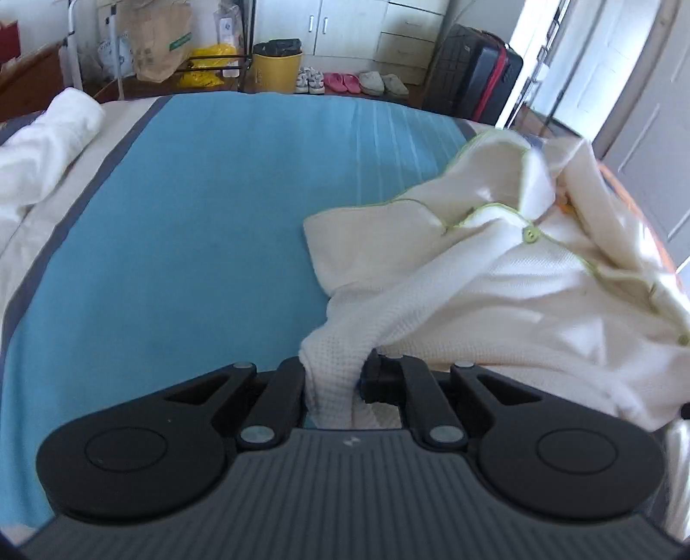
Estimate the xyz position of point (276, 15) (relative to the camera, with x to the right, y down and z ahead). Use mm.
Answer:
(-359, -1279, 1184)

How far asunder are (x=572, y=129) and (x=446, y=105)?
6.458ft

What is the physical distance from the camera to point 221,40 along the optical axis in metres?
1.247

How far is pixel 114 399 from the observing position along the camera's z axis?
0.621 ft

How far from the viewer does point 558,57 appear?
1707mm

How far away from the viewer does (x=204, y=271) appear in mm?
265

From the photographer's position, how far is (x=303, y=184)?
1.132 feet

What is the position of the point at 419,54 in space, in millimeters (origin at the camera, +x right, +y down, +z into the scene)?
(414, -1285, 1538)

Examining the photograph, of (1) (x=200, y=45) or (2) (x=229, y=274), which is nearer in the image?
(2) (x=229, y=274)

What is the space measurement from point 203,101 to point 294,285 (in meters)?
0.395

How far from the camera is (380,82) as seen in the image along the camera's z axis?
4.866 ft

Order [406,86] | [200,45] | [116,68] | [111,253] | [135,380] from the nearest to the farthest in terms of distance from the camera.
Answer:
[135,380]
[111,253]
[116,68]
[200,45]
[406,86]

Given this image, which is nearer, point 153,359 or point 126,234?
point 153,359

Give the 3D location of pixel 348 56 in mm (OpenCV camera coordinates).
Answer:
(-3, -1188, 1476)

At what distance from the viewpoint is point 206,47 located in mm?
1219

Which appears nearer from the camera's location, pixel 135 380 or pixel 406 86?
pixel 135 380

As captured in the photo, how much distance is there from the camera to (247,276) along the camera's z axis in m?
0.267

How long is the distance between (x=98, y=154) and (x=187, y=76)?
1.269m

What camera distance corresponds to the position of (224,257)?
27.6 centimetres

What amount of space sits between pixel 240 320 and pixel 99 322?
0.139 m

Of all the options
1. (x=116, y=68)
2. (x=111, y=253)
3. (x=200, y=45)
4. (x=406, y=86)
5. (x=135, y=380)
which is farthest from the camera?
(x=406, y=86)

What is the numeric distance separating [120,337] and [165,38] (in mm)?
1355
